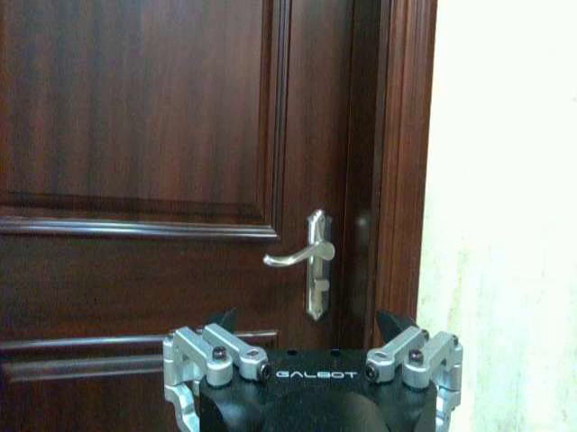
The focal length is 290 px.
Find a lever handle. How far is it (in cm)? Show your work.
Location: (321, 249)
Edge pixels: (263, 259), (334, 249)
Size in the image = sqrt((334 - 263)^2 + (259 - 249)^2) = 72 px
Actual size: about 11.3 cm
Depth = focal length * actual size / size in the image = 290 * 11.3 / 72 = 45.5 cm
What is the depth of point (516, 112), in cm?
47.0
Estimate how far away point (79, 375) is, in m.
0.43
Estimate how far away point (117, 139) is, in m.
0.43
